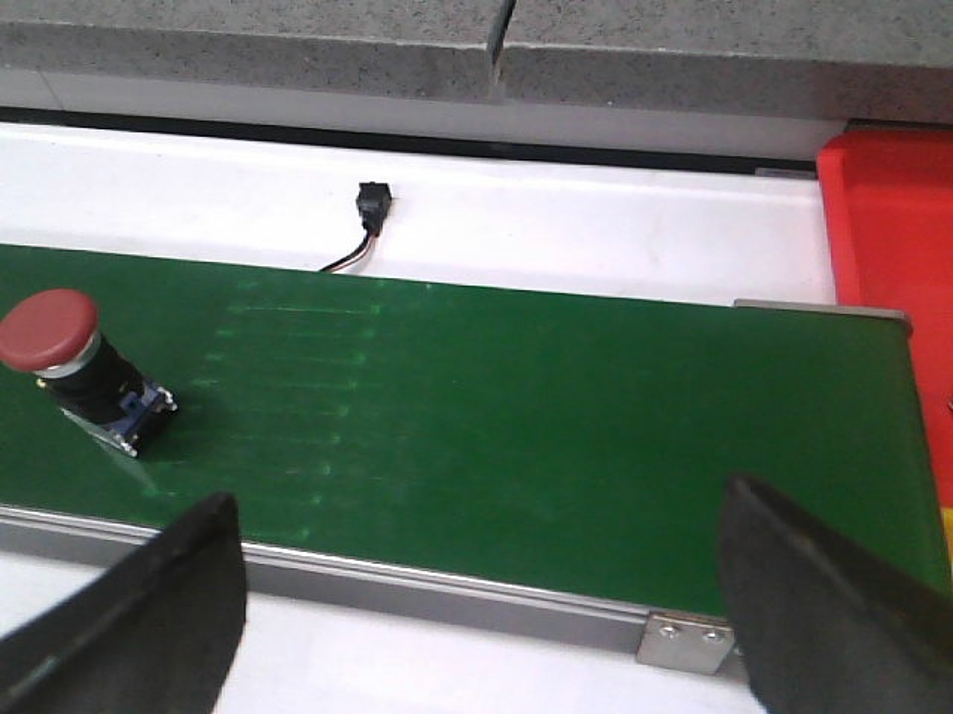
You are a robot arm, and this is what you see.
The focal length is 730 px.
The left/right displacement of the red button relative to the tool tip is 160 millimetres left.
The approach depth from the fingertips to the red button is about 155 millimetres.
